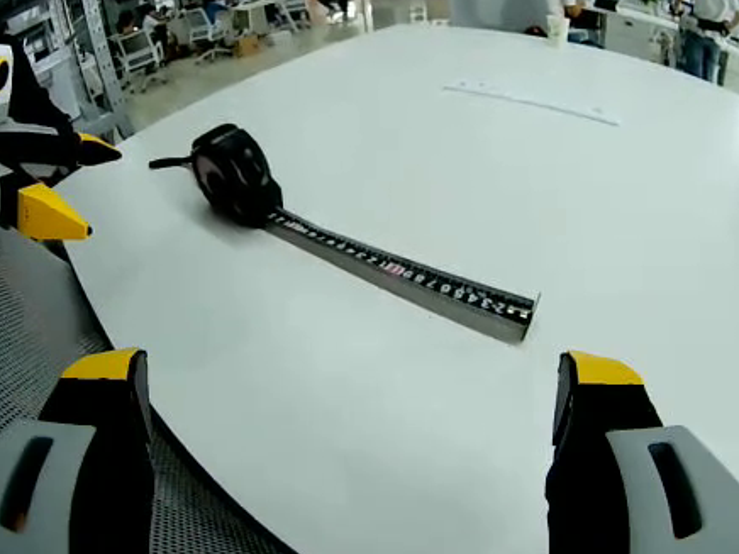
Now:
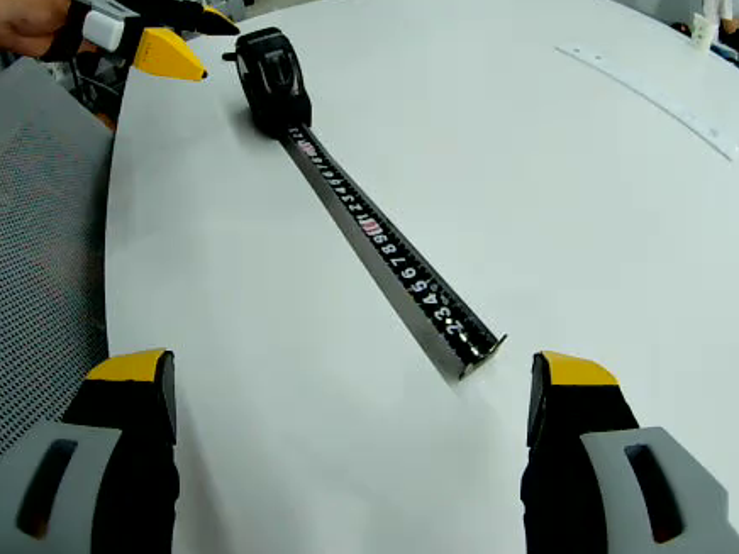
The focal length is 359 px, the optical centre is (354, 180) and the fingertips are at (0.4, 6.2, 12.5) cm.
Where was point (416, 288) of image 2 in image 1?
[457, 296]
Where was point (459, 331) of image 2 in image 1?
[506, 308]
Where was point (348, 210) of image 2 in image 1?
[366, 265]
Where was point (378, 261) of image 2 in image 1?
[415, 291]
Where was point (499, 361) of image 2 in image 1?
[538, 318]
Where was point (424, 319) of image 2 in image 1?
[473, 313]
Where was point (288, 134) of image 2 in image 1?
[270, 220]
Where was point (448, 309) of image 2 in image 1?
[488, 298]
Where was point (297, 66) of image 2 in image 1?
[262, 157]
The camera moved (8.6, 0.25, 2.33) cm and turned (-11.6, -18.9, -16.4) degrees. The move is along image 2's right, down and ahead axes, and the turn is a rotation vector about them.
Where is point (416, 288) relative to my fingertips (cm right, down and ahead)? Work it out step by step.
In image 1: (457, 296)
Lens distortion: small
With the camera's turn undone = (457, 296) rotated by (11.6, 18.9, 16.4) degrees = (559, 275)
Disparity in x = 559 - 416 = 143 px
Pixels from centre = 559 - 354 = 205 px
Depth = (focal length · move right - pixels from centre · move ahead) / disparity = (359 · 8.6 - 205 · 2.33) / 143 = (3087.4 - 477.65) / 143 = 2609.75 / 143 = 18.2 cm
Right of the camera ≈ 3.3 cm
Down from the camera ≈ 5.8 cm
From the fingertips = (right, down, depth) - fingertips = (3.3, 5.8, 18.2) - (0.4, 6.2, 12.5) = (2.9, -0.4, 5.7) cm
Between the fingers? no
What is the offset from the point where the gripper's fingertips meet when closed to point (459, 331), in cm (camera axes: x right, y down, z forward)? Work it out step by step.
In image 1: (506, 308)
Lens distortion: large, but it mostly cancels out here
With the camera's turn undone = (506, 308) rotated by (11.6, 18.9, 16.4) degrees = (613, 308)
Disparity in x = 613 - 459 = 154 px
Pixels from centre = 613 - 354 = 259 px
Depth = (focal length · move right - pixels from centre · move ahead) / disparity = (359 · 8.6 - 259 · 2.33) / 154 = (3087.4 - 603.47) / 154 = 2483.93 / 154 = 16.1 cm
Right of the camera ≈ 5.2 cm
Down from the camera ≈ 7.5 cm
From the fingertips = (right, down, depth) - fingertips = (5.2, 7.5, 16.1) - (0.4, 6.2, 12.5) = (4.8, 1.3, 3.6) cm
Between the fingers? no
